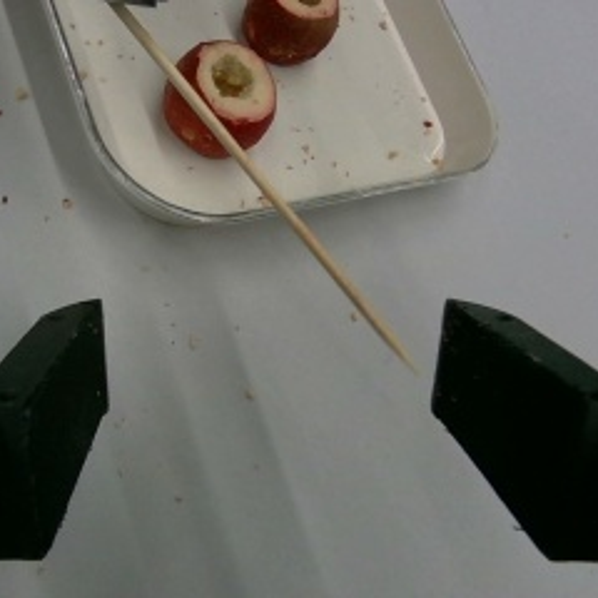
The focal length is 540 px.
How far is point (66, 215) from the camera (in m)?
0.139
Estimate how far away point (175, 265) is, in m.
0.147
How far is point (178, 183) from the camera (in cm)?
15.2
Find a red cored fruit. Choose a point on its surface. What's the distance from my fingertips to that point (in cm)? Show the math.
Where the fingertips would meet: at (265, 340), depth: about 11.2 cm
Red cored fruit: at (287, 26), depth: about 16.5 cm
Forward = object depth - fingertip depth = 16.5 - 11.2 = 5.3 cm
Right of the fingertips: about 1.1 cm
Down from the fingertips: about -9.2 cm
Total distance = sqrt(forward^2 + right^2 + down^2) = sqrt(5.3^2 + 1.1^2 + (-9.2)^2) = 10.7 cm
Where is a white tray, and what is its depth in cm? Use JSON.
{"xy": [384, 128], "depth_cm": 19.3}
